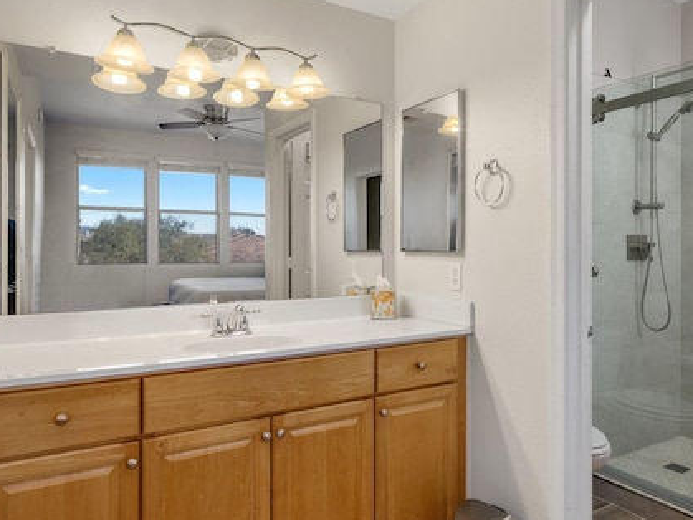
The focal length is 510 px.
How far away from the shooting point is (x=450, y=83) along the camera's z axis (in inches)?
83.3

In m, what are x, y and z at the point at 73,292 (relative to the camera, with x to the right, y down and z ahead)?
(-0.96, 0.11, 1.83)

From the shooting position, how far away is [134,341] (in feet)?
5.86

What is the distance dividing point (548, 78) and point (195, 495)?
170cm

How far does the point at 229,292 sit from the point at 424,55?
1355 mm

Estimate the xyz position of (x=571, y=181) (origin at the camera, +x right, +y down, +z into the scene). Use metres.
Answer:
(0.73, -0.25, 1.60)

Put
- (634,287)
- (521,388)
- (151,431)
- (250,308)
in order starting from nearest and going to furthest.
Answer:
(151,431) < (521,388) < (250,308) < (634,287)

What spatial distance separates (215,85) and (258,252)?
0.70 meters

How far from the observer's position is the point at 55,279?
181cm

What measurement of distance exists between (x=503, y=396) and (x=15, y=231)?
180 cm

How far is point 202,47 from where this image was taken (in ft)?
6.59

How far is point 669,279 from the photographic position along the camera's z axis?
2.55 m

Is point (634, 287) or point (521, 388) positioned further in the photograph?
point (634, 287)

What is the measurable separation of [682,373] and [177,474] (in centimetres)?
244

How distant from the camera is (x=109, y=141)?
189 cm

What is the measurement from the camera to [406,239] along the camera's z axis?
2.36m

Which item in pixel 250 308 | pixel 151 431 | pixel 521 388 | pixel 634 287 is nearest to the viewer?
pixel 151 431

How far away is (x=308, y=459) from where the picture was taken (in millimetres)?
1656

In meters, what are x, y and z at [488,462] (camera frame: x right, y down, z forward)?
(0.54, 0.77, 1.92)

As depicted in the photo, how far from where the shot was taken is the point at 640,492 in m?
2.22

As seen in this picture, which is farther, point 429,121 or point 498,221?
point 429,121

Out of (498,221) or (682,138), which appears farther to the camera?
(682,138)

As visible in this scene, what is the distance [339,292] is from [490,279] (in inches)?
28.8
